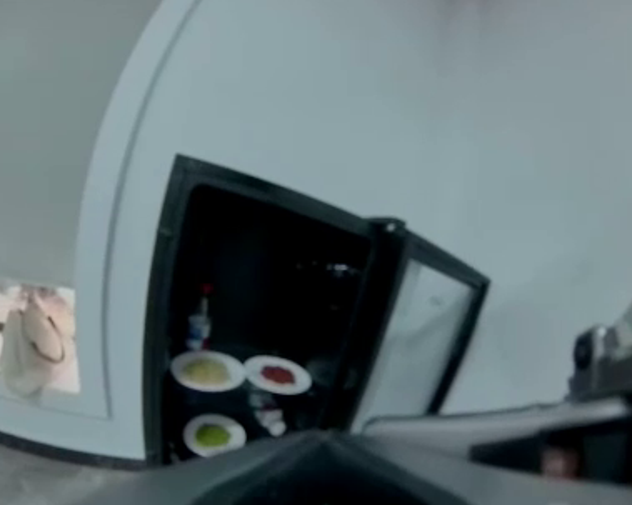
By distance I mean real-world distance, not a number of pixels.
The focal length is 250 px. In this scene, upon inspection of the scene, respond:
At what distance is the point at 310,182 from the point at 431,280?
1.486ft

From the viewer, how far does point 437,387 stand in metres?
0.59

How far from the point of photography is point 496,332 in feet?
1.81

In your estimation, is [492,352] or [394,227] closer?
[394,227]

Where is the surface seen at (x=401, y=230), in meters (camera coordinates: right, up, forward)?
(0.145, 0.040, 0.425)

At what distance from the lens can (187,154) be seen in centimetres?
65.4

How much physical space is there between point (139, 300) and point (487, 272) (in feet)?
3.25

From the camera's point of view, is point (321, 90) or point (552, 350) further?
point (321, 90)

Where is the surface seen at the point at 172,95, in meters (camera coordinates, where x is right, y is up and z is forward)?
(-0.393, 0.453, 0.629)

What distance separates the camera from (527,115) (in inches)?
24.09

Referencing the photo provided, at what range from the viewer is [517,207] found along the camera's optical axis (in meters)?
0.60

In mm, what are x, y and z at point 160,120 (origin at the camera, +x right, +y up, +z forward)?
(-419, 379, 625)

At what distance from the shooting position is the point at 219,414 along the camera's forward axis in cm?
57.1

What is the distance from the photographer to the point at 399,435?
0.08 m

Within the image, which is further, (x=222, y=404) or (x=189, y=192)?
(x=222, y=404)

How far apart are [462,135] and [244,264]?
862mm

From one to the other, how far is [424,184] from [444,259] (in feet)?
1.73

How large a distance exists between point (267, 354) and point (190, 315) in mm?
253

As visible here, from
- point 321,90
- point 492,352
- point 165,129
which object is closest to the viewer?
point 492,352

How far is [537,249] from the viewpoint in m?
0.52

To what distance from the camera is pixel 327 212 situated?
0.42 meters

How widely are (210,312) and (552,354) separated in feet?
2.83

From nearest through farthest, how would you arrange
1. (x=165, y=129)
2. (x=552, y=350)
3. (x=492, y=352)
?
(x=552, y=350)
(x=492, y=352)
(x=165, y=129)
